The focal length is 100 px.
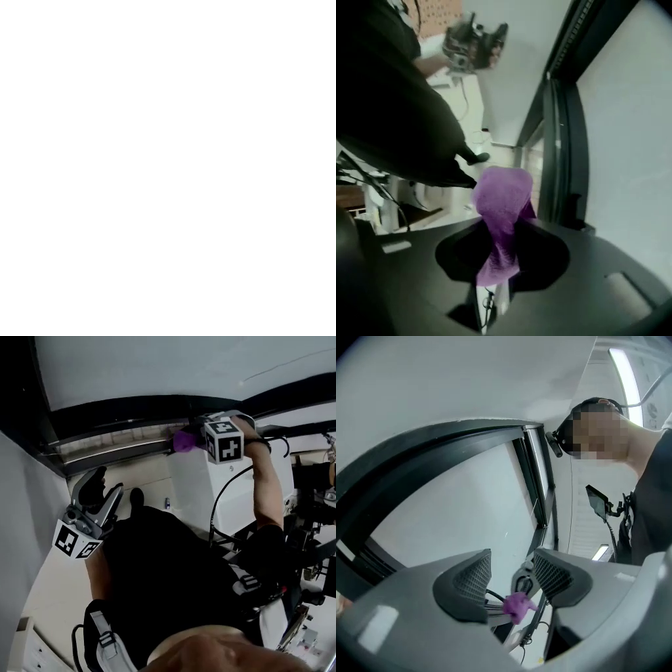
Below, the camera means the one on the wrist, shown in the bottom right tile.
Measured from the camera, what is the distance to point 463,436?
0.653 feet

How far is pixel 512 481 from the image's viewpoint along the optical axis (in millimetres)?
538

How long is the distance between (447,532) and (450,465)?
0.178 m

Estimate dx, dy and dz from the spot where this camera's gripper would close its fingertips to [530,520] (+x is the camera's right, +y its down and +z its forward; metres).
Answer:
(0.197, 0.079, 0.669)

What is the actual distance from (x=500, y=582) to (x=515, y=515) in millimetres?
384

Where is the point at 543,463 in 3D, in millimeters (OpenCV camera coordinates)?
(504, -540, 1177)

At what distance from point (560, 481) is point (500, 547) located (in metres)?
1.534

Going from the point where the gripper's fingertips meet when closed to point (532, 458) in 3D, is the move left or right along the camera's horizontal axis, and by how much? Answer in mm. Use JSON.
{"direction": "right", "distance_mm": 148}

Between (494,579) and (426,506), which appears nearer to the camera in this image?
(426,506)

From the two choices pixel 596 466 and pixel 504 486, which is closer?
pixel 504 486

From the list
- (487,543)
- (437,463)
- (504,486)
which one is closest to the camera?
(437,463)

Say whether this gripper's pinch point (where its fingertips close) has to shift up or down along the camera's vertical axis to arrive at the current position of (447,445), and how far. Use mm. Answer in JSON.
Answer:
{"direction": "up", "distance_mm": 168}

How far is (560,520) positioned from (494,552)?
7.396 ft

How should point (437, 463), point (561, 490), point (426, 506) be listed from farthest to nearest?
point (561, 490) > point (426, 506) > point (437, 463)

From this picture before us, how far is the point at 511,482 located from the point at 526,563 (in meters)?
0.397

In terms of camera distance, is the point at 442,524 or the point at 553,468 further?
the point at 553,468

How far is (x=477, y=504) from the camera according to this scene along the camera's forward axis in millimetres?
343

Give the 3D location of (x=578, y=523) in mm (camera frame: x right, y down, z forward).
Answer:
(1787, 476, 1992)

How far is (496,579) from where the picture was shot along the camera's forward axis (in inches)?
16.70

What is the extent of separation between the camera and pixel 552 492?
1.354 meters

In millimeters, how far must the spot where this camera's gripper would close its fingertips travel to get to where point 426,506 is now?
228

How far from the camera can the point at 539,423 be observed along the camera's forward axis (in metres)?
0.804

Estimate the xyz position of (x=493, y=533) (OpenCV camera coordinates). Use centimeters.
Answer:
(-4.5, 12.6, 41.9)

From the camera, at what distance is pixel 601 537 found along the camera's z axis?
75.53 inches

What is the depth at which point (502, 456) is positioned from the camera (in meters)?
0.451

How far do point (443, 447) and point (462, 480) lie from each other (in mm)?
130

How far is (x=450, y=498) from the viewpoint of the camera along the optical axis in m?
0.259
